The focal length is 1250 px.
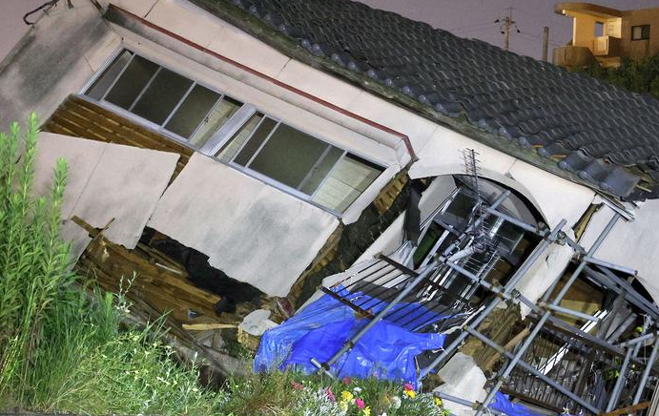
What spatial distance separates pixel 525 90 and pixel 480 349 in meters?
5.85

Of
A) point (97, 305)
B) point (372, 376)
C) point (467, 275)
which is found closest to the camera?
point (97, 305)

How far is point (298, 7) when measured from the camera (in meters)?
20.8

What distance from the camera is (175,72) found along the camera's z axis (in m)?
18.4

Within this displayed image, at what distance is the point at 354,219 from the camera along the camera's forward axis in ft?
57.4

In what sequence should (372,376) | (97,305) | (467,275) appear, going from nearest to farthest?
(97,305) < (372,376) < (467,275)

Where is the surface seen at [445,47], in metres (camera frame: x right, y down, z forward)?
(2.19, -3.03, 23.38)

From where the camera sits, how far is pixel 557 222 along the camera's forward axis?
54.1ft

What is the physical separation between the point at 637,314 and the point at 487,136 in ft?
15.1

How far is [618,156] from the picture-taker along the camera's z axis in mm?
16898

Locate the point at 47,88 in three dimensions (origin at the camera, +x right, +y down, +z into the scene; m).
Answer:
(-4.16, -1.76, 18.49)

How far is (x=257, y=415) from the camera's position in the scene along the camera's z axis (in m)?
11.2

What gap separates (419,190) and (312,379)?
5330 mm

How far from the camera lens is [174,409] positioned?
393 inches

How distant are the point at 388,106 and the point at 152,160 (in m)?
3.56

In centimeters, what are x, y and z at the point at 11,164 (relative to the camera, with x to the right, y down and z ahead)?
(-215, -29, 850)

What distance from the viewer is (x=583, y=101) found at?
22.1 meters

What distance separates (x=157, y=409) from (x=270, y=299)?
7654 mm

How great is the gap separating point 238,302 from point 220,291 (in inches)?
11.8

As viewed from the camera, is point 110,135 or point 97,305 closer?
point 97,305

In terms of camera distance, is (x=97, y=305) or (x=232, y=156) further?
(x=232, y=156)

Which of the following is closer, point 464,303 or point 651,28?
point 464,303

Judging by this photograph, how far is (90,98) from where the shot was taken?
18515mm
